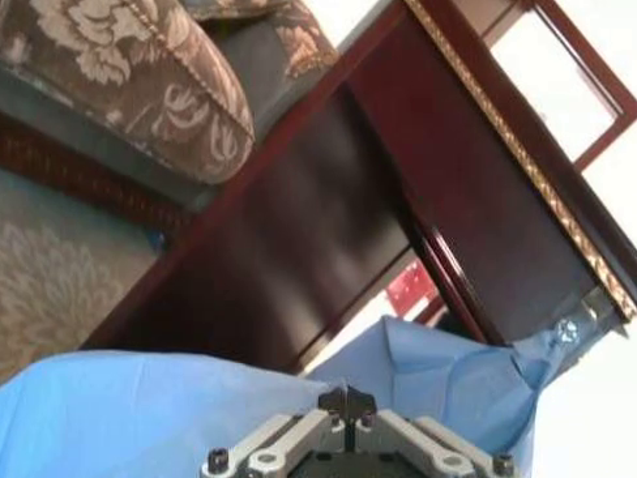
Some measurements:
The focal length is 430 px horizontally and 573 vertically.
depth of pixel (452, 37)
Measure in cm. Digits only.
61.4
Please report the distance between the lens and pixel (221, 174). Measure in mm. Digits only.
1133
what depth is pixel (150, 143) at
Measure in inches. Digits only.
35.2
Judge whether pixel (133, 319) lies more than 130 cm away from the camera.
No.
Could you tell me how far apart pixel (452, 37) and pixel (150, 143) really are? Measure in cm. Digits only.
61.2
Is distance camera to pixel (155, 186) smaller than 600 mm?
No.
